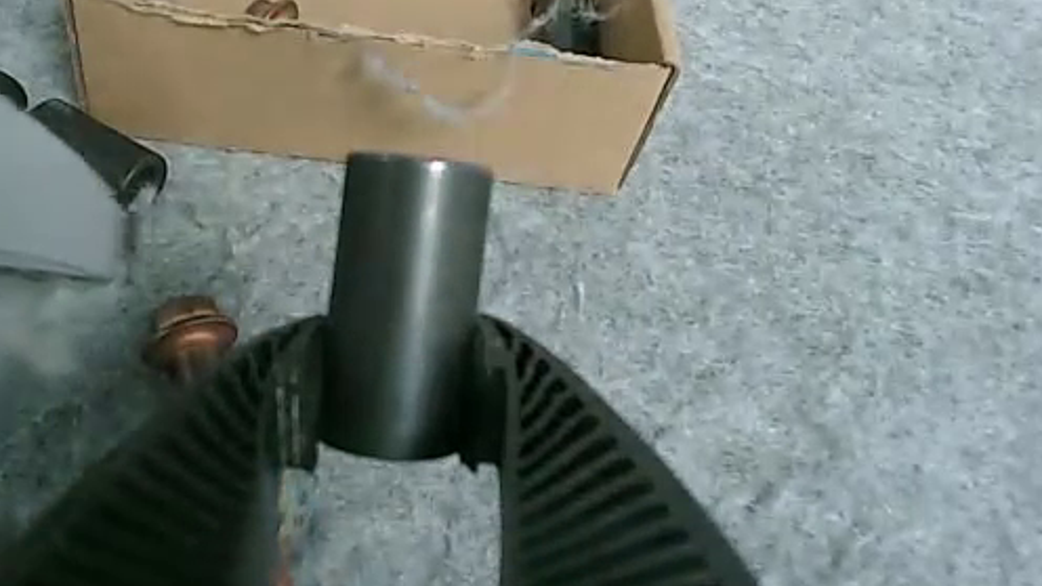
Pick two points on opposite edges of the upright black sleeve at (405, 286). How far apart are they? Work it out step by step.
Real size: about 3.8 cm
Endpoints: (386, 458), (421, 157)
Apparent size = sqrt((421 - 386)^2 + (458 - 157)^2) = 303 px
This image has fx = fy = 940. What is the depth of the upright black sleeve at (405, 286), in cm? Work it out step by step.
Distance from the camera = focal length * real size / apparent size = 940 * 3.8 / 303 = 11.8 cm
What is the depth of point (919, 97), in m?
0.336
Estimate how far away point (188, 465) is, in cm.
9.4
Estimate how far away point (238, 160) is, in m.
0.260
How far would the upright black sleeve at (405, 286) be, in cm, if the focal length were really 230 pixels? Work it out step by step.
Distance from the camera = focal length * real size / apparent size = 230 * 3.8 / 303 = 2.9 cm
